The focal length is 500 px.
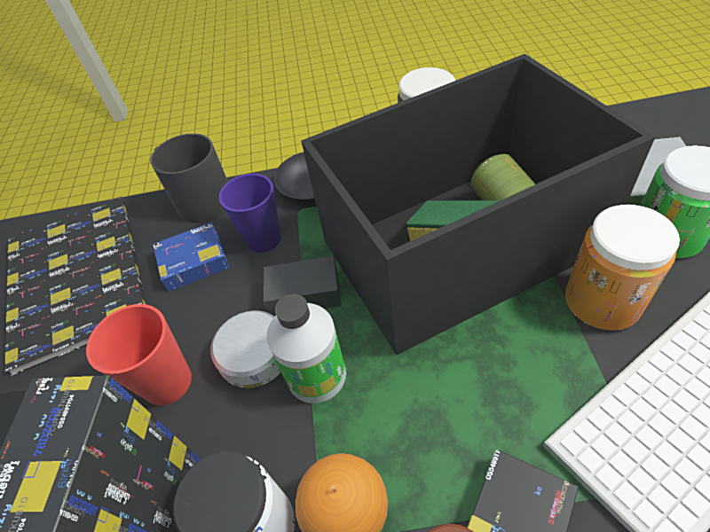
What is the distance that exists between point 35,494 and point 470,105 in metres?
0.572

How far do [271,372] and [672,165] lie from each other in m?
0.495

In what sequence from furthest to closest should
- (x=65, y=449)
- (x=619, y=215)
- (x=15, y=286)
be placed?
(x=15, y=286), (x=619, y=215), (x=65, y=449)

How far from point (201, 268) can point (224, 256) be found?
0.032 metres

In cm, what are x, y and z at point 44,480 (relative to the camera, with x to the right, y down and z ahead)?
(-18.6, 12.9, 29.9)

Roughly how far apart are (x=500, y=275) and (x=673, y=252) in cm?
16.0

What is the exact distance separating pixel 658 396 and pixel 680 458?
5.8 cm

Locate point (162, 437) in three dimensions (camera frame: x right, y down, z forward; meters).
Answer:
(-0.158, 0.141, 0.409)

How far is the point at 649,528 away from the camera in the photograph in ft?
1.368

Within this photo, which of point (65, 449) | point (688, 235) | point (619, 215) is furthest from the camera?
point (688, 235)

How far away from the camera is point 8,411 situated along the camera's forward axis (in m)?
0.554

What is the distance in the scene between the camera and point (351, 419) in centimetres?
52.0

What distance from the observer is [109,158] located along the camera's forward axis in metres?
1.919

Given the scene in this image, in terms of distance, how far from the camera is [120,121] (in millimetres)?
2076

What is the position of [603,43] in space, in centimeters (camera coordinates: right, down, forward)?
(101.5, -91.4, 203.7)

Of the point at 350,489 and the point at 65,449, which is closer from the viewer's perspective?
the point at 65,449

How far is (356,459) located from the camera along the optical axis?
0.434 meters

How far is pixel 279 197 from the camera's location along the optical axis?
75.1 centimetres

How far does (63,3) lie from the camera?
5.651 feet

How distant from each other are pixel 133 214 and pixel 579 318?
0.642 m

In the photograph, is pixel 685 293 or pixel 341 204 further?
pixel 685 293

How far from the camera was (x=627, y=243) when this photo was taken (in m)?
0.472
